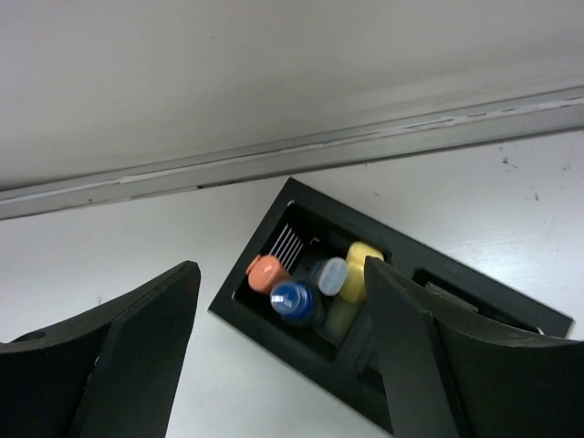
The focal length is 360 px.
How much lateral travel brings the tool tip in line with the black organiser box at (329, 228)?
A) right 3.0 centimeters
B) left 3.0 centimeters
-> A
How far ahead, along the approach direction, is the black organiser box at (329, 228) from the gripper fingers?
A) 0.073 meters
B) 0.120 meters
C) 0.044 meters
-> A
